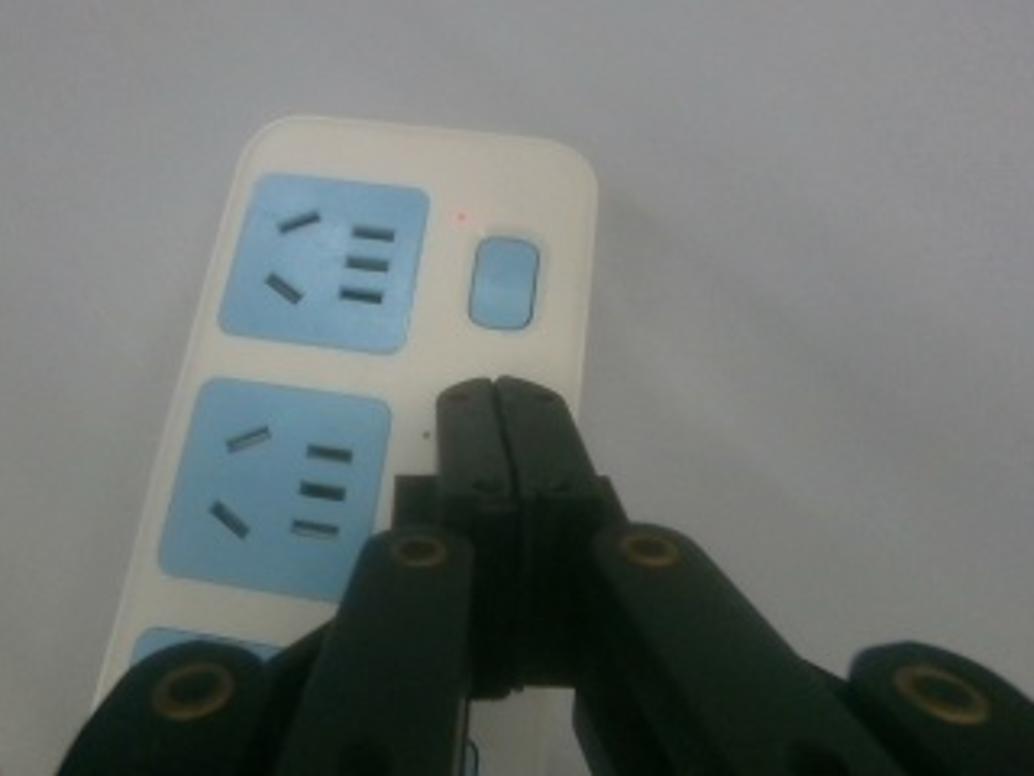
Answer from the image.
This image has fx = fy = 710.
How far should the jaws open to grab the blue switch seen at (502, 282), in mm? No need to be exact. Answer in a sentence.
The real width of the blue switch seen at (502, 282) is roughly 12 mm.
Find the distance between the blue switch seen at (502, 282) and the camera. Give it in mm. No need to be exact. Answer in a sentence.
From the lens, the blue switch seen at (502, 282) is about 128 mm away.
